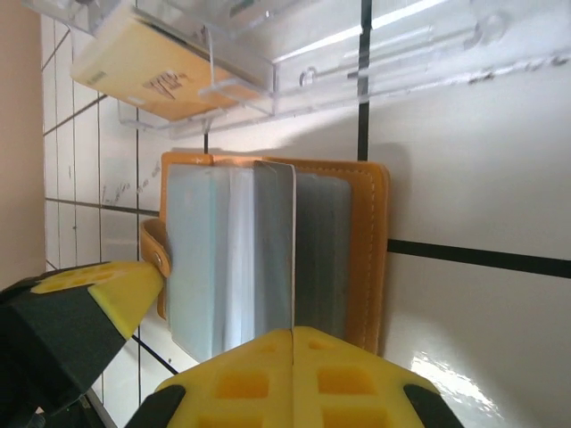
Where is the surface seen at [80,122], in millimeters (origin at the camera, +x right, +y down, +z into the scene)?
(-222, -104, 380)

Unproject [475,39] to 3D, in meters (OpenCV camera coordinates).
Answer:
(0.047, -0.045, 0.087)

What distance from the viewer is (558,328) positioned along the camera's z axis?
77 millimetres

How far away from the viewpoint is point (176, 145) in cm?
21.3

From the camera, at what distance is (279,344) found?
0.080 m

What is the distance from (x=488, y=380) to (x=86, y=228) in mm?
388

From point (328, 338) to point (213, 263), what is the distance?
8.9cm

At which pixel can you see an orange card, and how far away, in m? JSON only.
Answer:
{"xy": [152, 77], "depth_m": 0.147}

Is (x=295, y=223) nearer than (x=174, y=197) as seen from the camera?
Yes

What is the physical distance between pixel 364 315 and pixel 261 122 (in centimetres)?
8.9

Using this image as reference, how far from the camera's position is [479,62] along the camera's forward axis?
0.087m

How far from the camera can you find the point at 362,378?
6.9cm

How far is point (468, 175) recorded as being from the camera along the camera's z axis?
0.090 m

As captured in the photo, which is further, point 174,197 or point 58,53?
point 58,53

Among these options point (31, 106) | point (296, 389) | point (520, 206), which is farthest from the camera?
point (31, 106)

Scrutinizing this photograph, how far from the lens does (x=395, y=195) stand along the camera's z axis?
10.6 cm

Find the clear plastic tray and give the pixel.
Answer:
(427,54)

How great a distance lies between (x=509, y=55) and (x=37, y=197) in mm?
677

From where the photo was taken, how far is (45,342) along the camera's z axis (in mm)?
171
